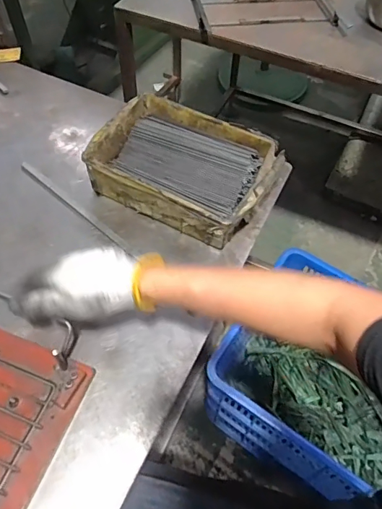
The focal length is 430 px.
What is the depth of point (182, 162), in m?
0.616
